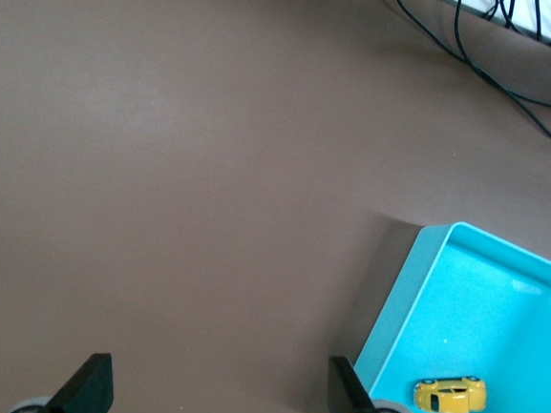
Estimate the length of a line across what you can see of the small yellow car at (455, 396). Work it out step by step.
Actual size ≈ 10.3 cm
Edges: (414, 399), (485, 394)
Size in pixels = sqrt((485 - 414)^2 + (399 - 394)^2) = 71 px
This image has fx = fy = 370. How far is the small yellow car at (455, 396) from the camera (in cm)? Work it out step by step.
Distance = focal length * actual size / size in pixels = 370 * 10.3 / 71 = 53.7 cm
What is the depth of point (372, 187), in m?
0.56
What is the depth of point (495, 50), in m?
0.54
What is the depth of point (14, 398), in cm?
58.7
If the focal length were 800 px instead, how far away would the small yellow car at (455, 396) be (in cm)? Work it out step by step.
Distance = focal length * actual size / size in pixels = 800 * 10.3 / 71 = 116.1 cm
